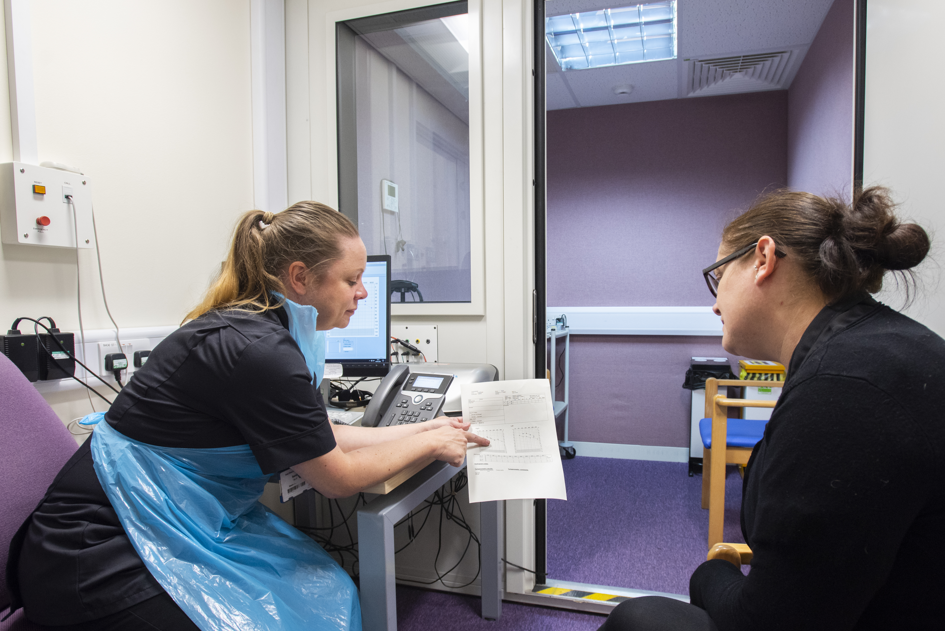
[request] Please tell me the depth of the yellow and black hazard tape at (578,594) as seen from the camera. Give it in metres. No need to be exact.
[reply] Somewhere near 1.91 m.
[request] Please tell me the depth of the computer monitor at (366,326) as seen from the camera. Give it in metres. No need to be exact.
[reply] Somewhere near 1.74 m.
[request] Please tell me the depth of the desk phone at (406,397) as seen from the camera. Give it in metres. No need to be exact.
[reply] Somewhere near 1.55 m.
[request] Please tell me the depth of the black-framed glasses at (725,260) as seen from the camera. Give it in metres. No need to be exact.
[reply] Somewhere near 1.08 m.
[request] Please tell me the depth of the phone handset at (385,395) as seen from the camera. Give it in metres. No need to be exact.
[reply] Somewhere near 1.51 m.
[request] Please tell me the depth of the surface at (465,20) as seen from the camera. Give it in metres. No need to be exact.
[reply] Somewhere near 1.96 m.
